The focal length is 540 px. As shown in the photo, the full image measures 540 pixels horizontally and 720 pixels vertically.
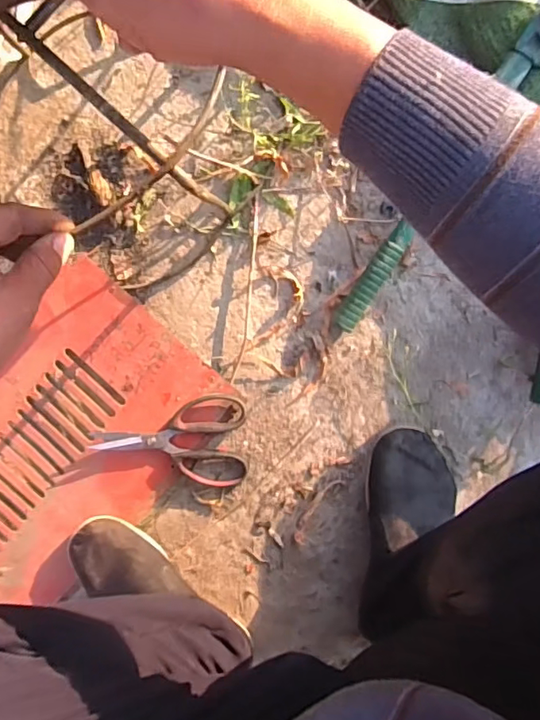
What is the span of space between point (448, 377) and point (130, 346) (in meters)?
0.386

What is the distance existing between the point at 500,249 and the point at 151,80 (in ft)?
1.797

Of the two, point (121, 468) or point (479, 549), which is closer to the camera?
point (479, 549)

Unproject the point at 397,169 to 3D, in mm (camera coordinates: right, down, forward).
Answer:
(58, -87, 246)

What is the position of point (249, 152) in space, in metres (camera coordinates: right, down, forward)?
(-0.024, -0.245, 0.639)

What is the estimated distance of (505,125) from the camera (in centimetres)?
22.2

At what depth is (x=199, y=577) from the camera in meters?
0.687

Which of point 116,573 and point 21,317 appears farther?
point 116,573

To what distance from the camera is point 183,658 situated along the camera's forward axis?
21.48 inches

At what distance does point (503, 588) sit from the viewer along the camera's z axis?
297 millimetres

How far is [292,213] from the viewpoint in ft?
2.103

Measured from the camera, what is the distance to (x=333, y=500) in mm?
670

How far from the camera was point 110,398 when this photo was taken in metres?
0.659

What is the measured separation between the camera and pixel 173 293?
660 millimetres

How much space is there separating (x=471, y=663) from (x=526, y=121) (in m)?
0.288

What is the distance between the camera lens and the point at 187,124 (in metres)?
0.643

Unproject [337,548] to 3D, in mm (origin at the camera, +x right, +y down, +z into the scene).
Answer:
(85, 237, 677)

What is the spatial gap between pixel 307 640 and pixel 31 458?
42.1cm

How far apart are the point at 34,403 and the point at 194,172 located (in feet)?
1.131

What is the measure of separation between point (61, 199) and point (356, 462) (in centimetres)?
48.4
